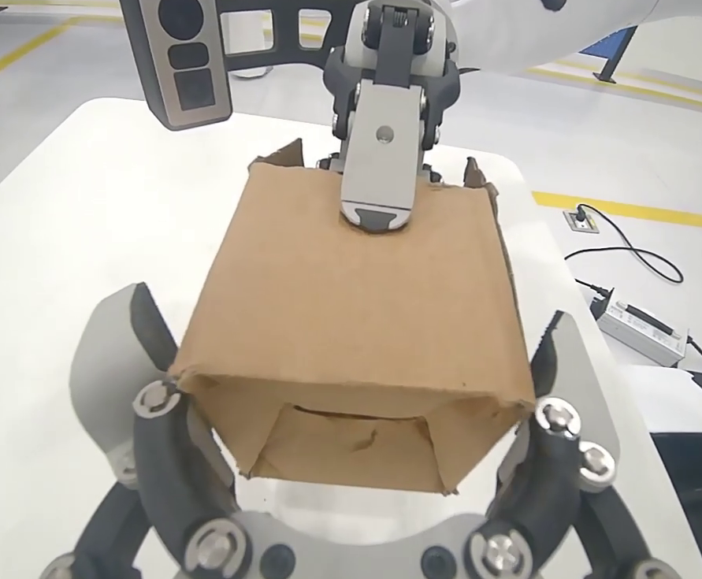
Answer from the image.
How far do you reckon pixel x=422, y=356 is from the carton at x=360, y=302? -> approximately 2.0 centimeters
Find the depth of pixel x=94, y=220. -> approximately 35.2 centimeters
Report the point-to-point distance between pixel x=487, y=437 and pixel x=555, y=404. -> approximately 2.0 centimeters
